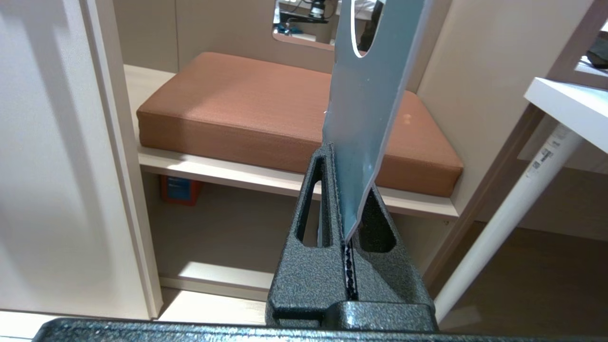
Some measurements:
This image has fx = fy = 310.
Which is further into the scene, pixel [531, 237] or the pale shelf located at [266, 177]? Use a full sentence.
=> Comparing pixel [531, 237] with the pale shelf located at [266, 177], the object at greater depth is pixel [531, 237].
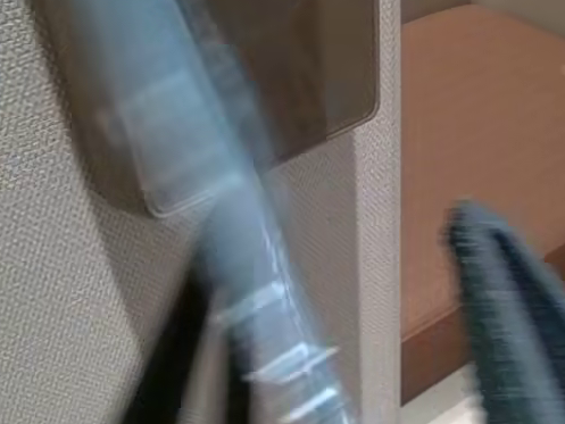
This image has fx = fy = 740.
Which is further into the scene, pixel [136, 194] or the cushion located at [563, 122]? Use a full sentence.
=> Comparing pixel [136, 194] with the cushion located at [563, 122], the object at greater depth is the cushion located at [563, 122].
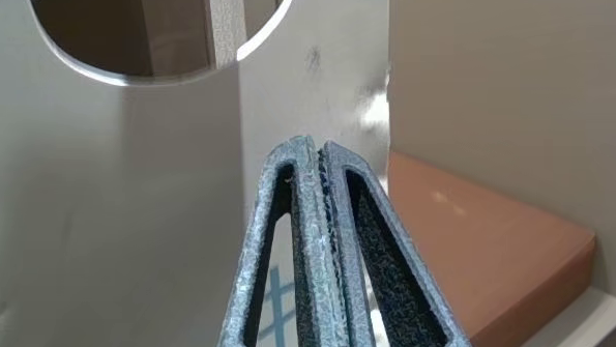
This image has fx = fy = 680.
Which is further into the scene, pixel [408, 153] or pixel [459, 299]? Use a full sentence.
=> Comparing pixel [408, 153] with pixel [459, 299], the object at greater depth is pixel [408, 153].
